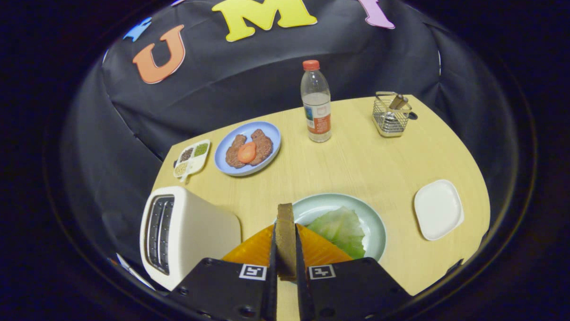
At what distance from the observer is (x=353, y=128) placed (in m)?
0.400

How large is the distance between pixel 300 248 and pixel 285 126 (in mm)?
429

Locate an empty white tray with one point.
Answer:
(437, 209)

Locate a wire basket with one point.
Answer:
[390,114]

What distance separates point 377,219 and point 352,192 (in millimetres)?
94

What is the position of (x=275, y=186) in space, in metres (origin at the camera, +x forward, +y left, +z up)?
(0.346, 0.022, -0.068)

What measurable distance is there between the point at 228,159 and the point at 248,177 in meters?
0.088

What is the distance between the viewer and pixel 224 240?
0.687 ft

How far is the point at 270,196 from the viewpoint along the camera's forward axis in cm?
33.2

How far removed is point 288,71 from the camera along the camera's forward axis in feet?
1.679

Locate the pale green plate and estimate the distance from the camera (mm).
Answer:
[376, 223], 209 mm

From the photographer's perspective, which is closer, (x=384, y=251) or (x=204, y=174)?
(x=384, y=251)

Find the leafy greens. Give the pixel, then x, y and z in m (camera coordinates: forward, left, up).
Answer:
[341,230], at (0.208, -0.090, -0.129)

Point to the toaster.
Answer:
(184, 233)

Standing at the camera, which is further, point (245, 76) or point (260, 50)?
point (245, 76)

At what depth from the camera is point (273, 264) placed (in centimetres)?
7.0

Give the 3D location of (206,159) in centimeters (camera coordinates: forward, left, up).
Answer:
(46.3, 26.5, 0.4)

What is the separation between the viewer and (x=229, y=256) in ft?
0.248

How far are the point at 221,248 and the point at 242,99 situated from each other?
618mm

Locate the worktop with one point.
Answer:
(359, 166)

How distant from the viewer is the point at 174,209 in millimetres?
150

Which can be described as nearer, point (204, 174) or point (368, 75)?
point (204, 174)

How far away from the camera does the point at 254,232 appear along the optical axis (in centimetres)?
28.1
